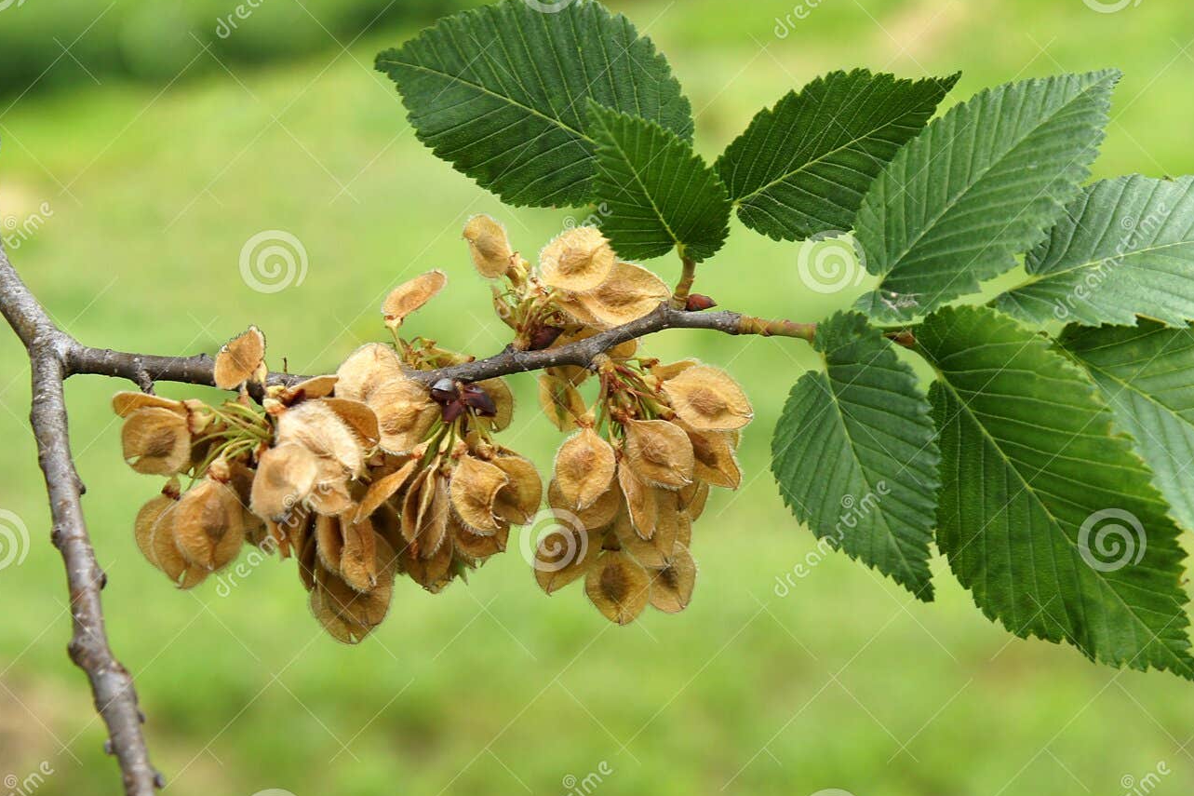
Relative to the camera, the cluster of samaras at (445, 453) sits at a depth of 299mm.
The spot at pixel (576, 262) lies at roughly 303mm from the camera.
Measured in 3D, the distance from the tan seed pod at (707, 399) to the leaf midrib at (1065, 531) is 56mm.
